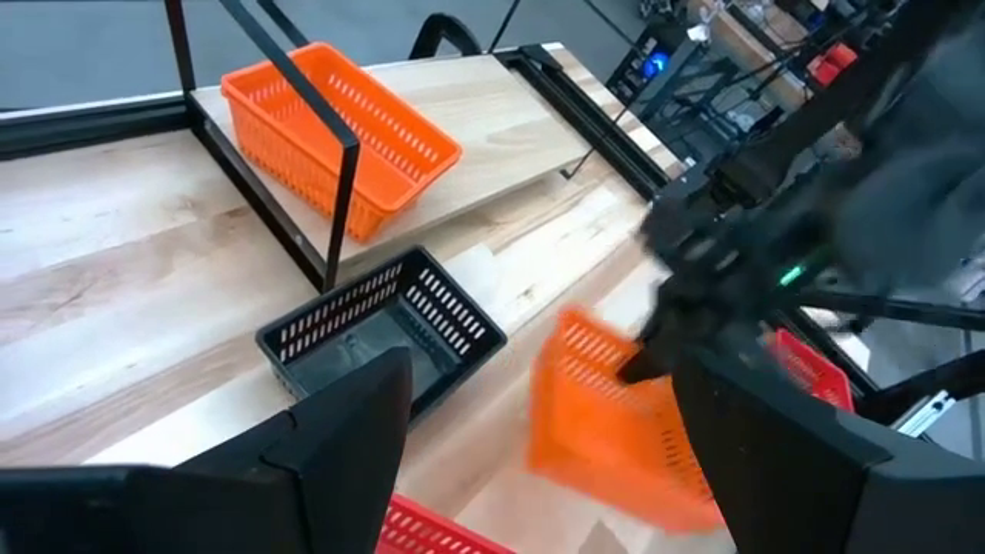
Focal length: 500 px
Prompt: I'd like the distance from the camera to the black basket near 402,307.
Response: 44.0 cm

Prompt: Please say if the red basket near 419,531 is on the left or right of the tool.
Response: left

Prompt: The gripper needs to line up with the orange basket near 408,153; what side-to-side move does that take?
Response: left 9.0 cm

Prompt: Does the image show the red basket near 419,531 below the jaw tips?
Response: yes

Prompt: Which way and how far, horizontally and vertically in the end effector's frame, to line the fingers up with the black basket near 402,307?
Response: left 9.5 cm, then down 11.5 cm

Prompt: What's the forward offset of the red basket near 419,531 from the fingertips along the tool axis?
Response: 14.5 cm

